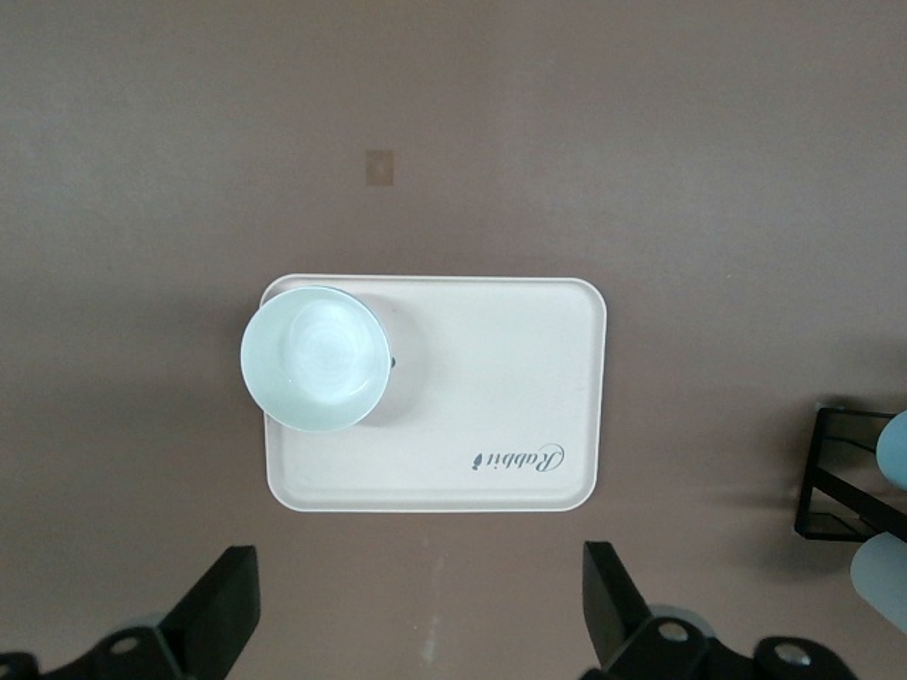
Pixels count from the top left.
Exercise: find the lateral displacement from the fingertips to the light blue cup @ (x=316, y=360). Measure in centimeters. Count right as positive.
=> -11.4
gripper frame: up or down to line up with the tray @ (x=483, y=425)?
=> down
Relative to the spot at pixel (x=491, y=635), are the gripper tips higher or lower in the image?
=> higher
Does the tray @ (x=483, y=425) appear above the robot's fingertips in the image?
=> yes
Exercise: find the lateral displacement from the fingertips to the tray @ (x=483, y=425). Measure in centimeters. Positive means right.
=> 3.4
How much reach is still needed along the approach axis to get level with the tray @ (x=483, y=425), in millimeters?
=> 346
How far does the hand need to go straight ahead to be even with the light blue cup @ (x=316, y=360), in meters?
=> 0.320
